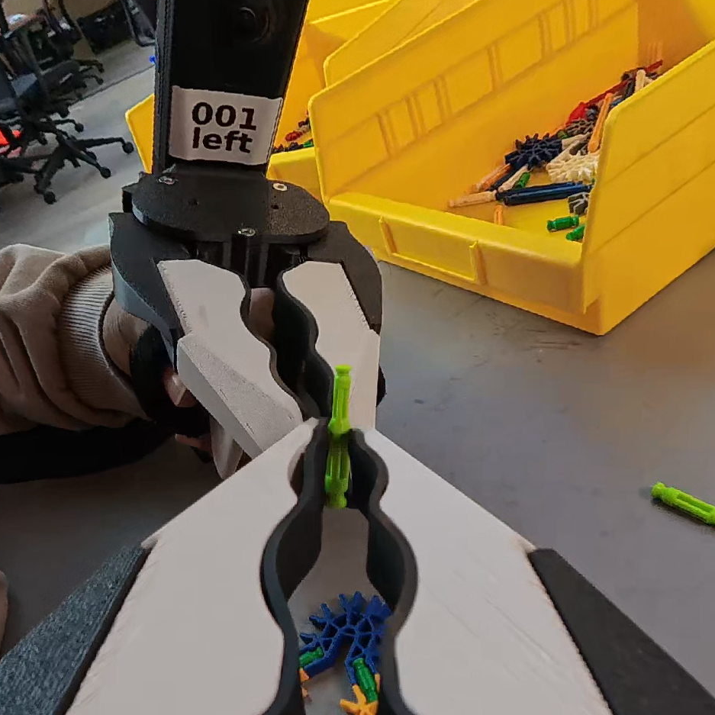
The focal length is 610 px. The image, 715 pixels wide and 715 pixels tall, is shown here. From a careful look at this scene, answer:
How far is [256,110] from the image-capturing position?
248 millimetres

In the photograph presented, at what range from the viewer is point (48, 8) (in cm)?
564.7

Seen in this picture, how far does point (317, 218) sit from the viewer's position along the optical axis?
0.249 meters

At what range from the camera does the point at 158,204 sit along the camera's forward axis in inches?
9.10

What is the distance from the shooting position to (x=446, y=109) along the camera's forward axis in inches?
17.67

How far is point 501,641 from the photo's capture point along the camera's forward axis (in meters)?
0.074

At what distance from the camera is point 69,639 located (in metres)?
0.073

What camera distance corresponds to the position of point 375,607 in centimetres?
21.2
